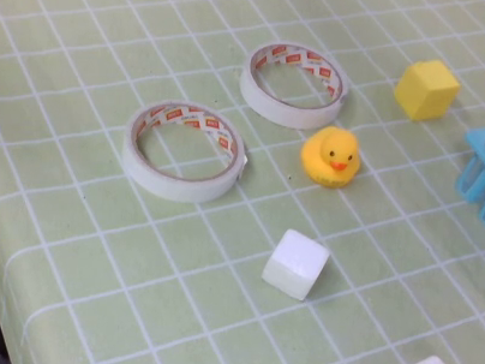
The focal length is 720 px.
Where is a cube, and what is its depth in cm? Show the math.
Pixel: (298, 258)
Edges: (281, 289), (310, 239)
Size in the image = sqrt((310 - 281)^2 + (289 - 239)^2) = 58 px
True size: about 4.0 cm
Distance = focal length * true size / size in the image = 720 * 4.0 / 58 = 49.7 cm
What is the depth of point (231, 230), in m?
0.540
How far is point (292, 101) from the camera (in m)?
0.634
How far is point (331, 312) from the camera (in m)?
0.513
